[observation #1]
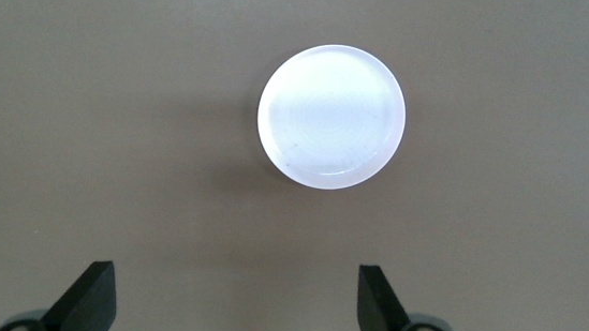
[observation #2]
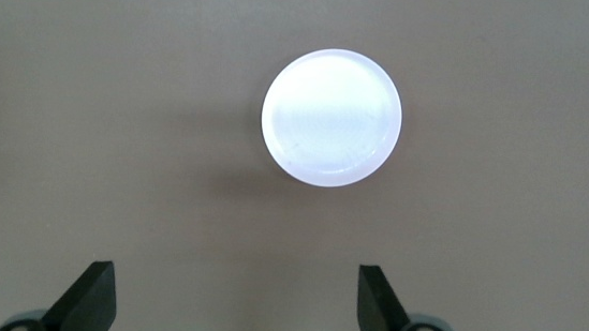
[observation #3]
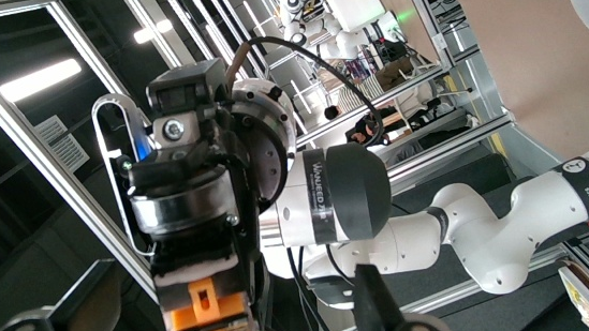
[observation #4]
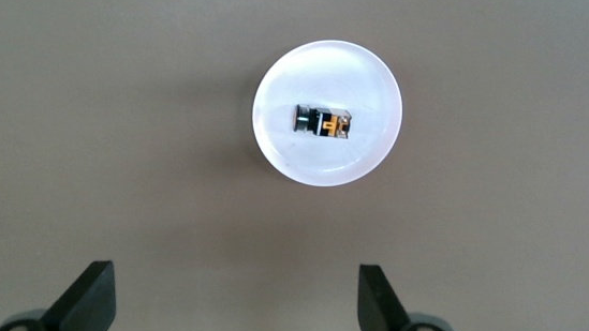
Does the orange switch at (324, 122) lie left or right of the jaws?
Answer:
Right, as far as I can tell.
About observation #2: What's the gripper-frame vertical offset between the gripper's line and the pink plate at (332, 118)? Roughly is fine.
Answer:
I'd say 2 cm up.
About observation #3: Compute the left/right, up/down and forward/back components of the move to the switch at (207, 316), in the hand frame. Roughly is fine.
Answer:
It's 1 cm left, 2 cm down and 0 cm forward.
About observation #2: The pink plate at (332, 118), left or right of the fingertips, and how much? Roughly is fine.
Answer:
10 cm right.
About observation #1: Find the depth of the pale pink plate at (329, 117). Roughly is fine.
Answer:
Maybe 53 cm.
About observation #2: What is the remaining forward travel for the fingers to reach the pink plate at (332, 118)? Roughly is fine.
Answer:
40 cm from the fingertips.
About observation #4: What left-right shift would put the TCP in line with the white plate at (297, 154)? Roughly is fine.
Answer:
My estimate is 5 cm right.
